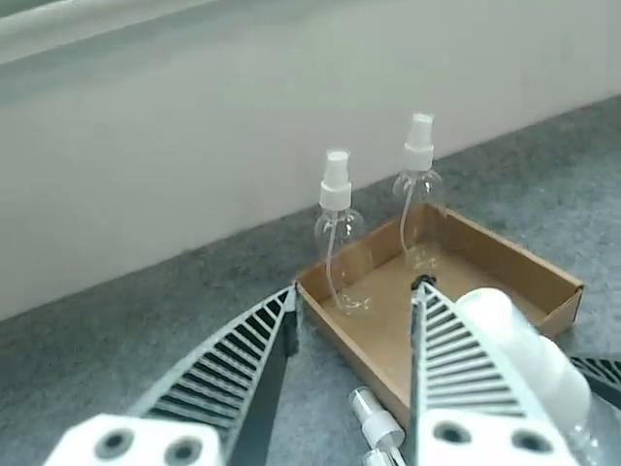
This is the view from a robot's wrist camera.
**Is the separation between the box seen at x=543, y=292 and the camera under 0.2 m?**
no

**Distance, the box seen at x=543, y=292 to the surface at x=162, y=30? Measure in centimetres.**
37.3 cm

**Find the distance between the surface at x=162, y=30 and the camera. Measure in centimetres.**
37.7 cm

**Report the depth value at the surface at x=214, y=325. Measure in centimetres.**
39.8 cm

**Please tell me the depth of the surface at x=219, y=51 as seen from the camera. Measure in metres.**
0.399 m

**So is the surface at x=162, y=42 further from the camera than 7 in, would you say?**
yes

